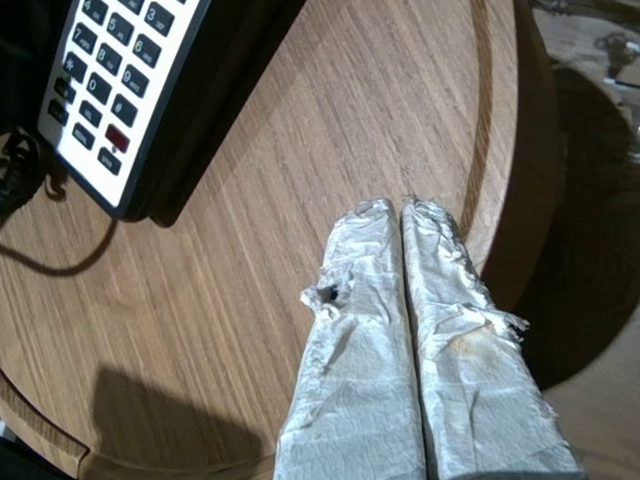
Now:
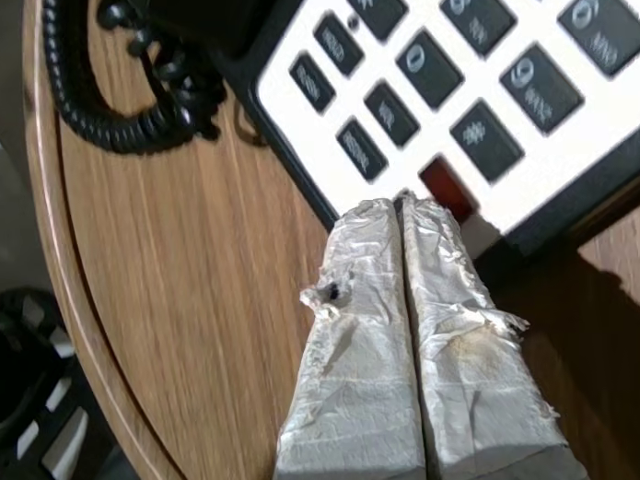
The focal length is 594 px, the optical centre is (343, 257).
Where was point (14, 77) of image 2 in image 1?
out of view
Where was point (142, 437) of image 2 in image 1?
[11, 405]
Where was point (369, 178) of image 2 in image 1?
[90, 149]
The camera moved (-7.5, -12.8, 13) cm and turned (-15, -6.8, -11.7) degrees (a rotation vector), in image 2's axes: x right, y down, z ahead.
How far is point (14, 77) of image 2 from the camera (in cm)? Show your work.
Match in image 1: out of view, so can't triangulate
Depth by eye ≈ 46.3 cm
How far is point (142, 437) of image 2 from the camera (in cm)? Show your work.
Match in image 1: (11, 405)
Lens distortion: small
With the camera's turn undone = (11, 405) rotated by (15, 6.8, 11.7) degrees = (96, 186)
Shift in y = 186 - 437 = -251 px
Pixels from centre = 186 - 257 = -71 px
Depth = (focal length * move down - pixels from centre * move ahead) / shift = (594 * (-12.8) - (-71) * 13) / (-251) = (-7603.2 - (-923)) / (-251) = -6680.2 / (-251) = 26.6 cm
